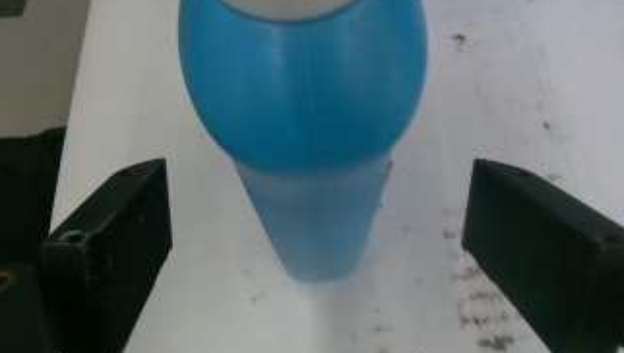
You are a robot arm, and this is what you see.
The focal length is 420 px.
Operator: Is it point [572, 43] or point [293, 177] that's closer to the camera?
Robot: Point [293, 177]
Operator: Could you estimate how far point [20, 82] is from the camera?
Robot: About 1.077m
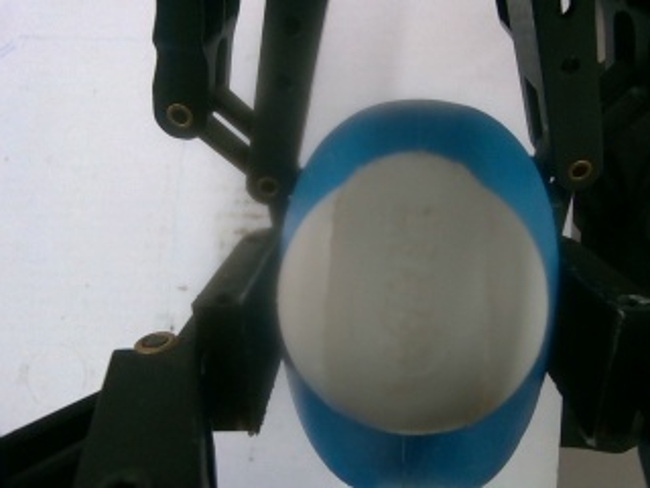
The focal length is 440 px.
Operator: Is it point [569, 373] or point [496, 43] that's closer to the camera?
Robot: Point [569, 373]
Operator: Could you estimate how far point [37, 446] is from the camera?
Robot: About 0.065m
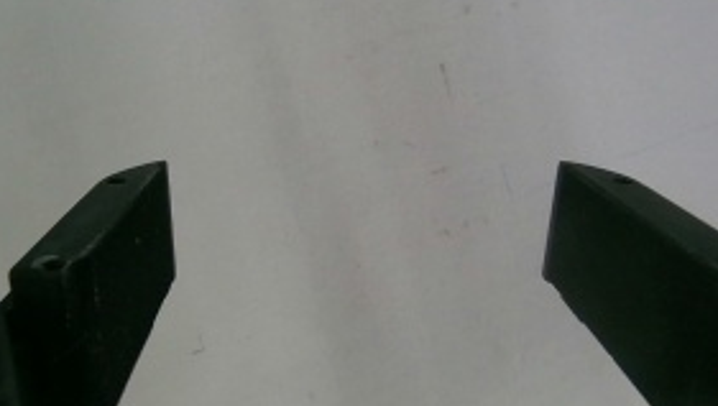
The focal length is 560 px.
Operator: Could you estimate how far point [323, 182] is from the camera?
Robot: About 0.238m
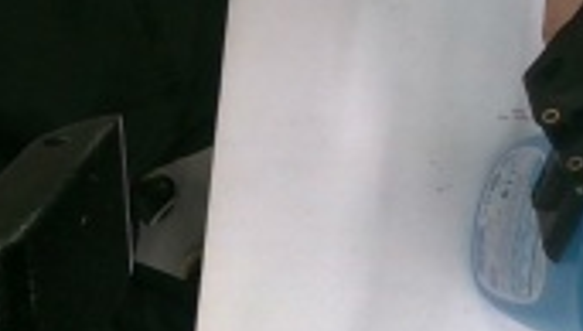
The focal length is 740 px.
Operator: Could you estimate how far point [63, 63] is from the camera?
Robot: About 0.492m
